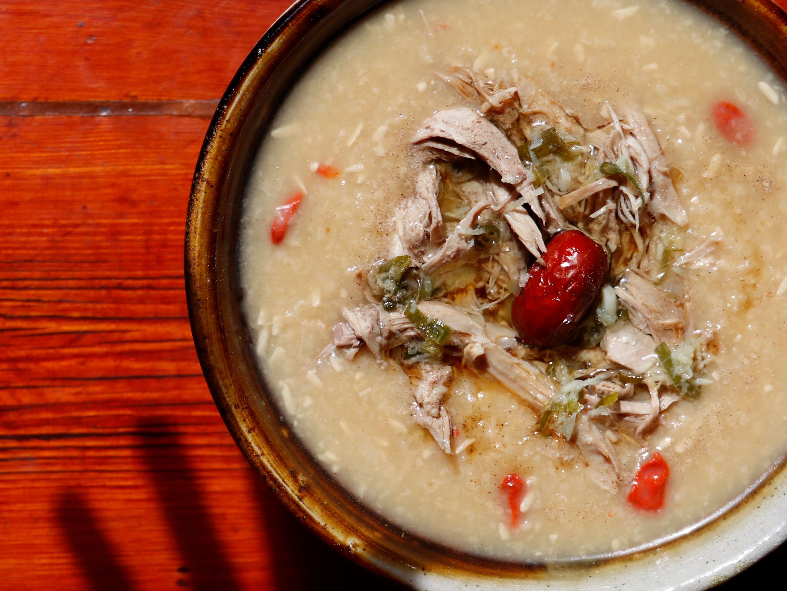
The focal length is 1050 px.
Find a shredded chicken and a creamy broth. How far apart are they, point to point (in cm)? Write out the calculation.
Shredded chicken: at (493, 257), depth: about 24.6 cm
Creamy broth: at (497, 431), depth: about 24.2 cm
Offset across the image: about 4.1 cm
Depth offset = 24.6 - 24.2 = 0.4 cm
Distance = sqrt(offset across the image^2 + depth offset^2) = sqrt(4.1^2 + 0.4^2) = 4.1 cm
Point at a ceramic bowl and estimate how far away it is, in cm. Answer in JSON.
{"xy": [575, 576], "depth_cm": 23.7}
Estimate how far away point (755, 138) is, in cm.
24.2
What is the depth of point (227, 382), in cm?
23.4
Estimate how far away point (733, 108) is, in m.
0.24
